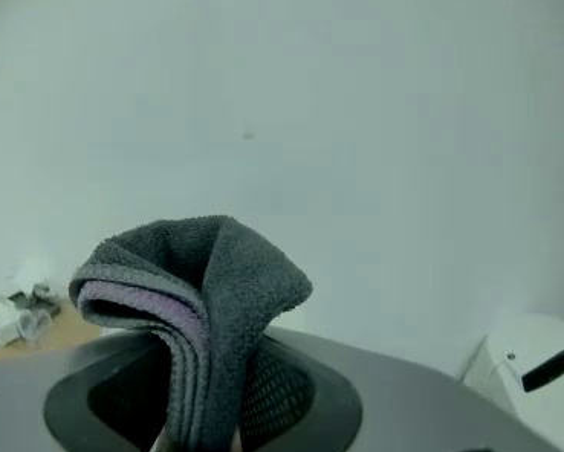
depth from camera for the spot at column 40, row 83 38.5 centimeters
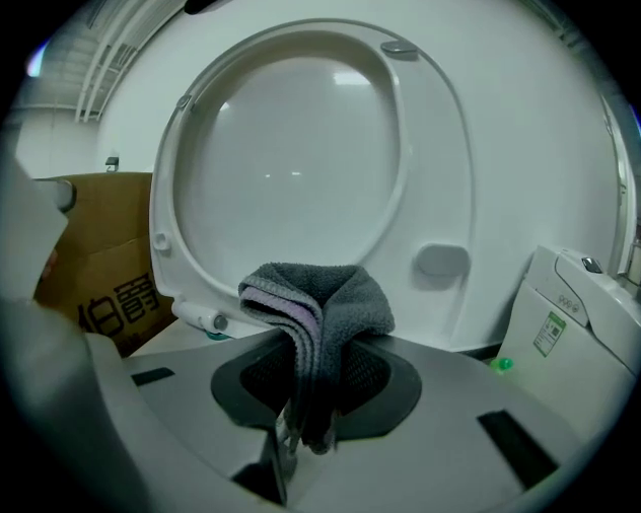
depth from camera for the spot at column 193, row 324 15.9 centimeters
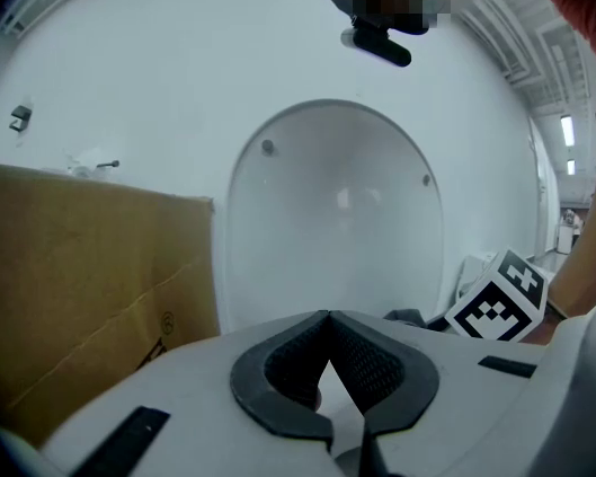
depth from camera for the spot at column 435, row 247 24.6 centimeters
